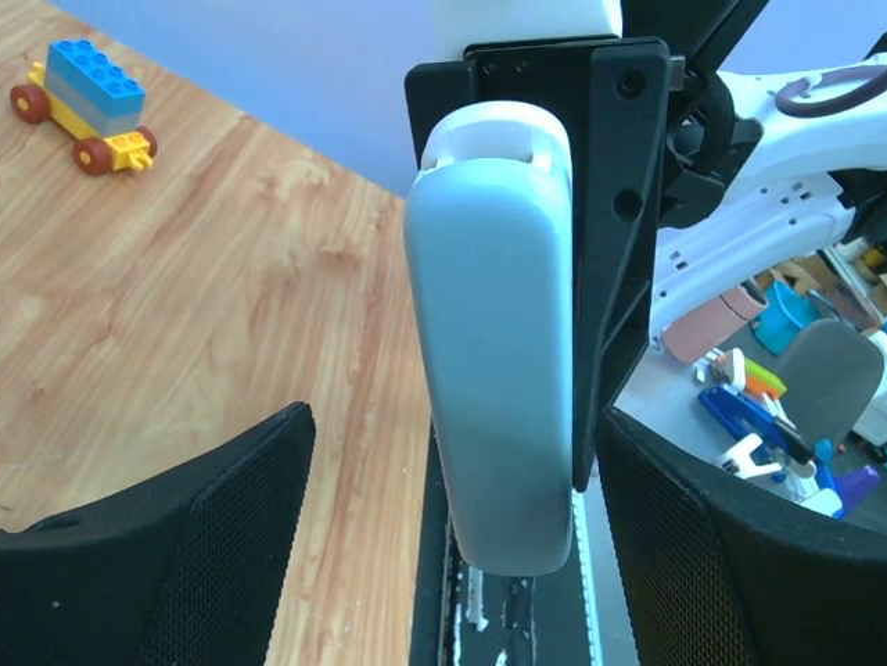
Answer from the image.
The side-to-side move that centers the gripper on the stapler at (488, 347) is 7 mm to the right.
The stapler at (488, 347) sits 112 mm from the camera.
